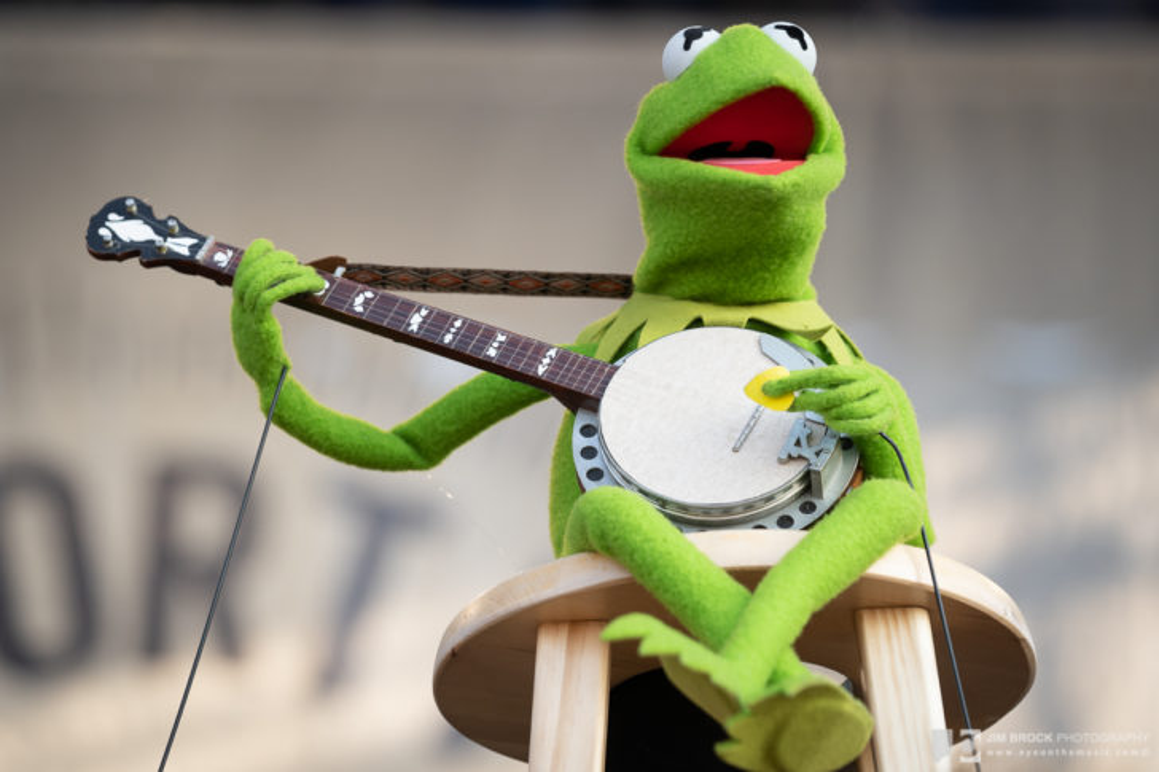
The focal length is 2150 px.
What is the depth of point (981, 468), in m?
1.92
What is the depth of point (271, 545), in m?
1.90
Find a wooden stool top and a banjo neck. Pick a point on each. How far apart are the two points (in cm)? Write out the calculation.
Wooden stool top: pixel (745, 554), depth ~ 121.8 cm
Banjo neck: pixel (359, 308), depth ~ 138.1 cm
Gap across the image ~ 27.7 cm
Depth gap = 138.1 - 121.8 = 16.3 cm
Straight-line distance = sqrt(gap across the image**2 + depth gap**2) = sqrt(27.7**2 + 16.3**2) = 32.1 cm
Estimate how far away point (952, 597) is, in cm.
122.5
